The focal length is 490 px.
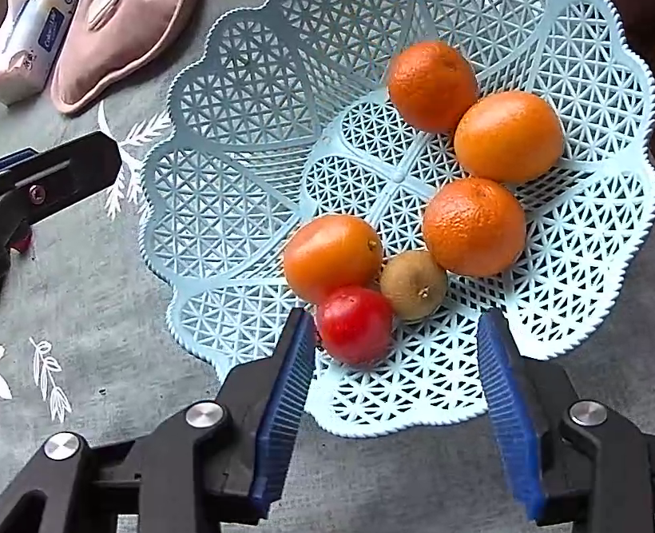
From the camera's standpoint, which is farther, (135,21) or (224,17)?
(135,21)

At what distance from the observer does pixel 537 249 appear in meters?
0.178

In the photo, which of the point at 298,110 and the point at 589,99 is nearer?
the point at 589,99

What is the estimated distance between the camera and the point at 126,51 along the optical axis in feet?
1.041

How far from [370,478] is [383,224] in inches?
4.43

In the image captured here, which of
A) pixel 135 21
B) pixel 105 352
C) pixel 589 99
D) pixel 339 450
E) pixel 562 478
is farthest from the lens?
pixel 135 21

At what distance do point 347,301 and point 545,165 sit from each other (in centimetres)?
9.1

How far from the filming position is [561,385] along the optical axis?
0.088 metres

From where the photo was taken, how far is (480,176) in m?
0.184

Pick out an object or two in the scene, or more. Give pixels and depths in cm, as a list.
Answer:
- red tomato (353,325): 17.9 cm
- light blue lattice basket (254,122): 24.5 cm
- small kiwi (414,284): 18.4 cm

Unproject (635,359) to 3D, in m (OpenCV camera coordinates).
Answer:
(0.114, 0.039, 0.158)

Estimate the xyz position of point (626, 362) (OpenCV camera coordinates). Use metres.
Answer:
(0.111, 0.040, 0.159)

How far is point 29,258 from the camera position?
35.7 centimetres

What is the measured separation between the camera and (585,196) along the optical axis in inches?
6.42

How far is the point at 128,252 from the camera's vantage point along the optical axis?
296 mm

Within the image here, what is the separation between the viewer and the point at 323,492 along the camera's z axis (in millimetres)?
203

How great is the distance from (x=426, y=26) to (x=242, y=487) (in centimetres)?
21.8

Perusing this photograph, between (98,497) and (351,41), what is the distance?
0.230m
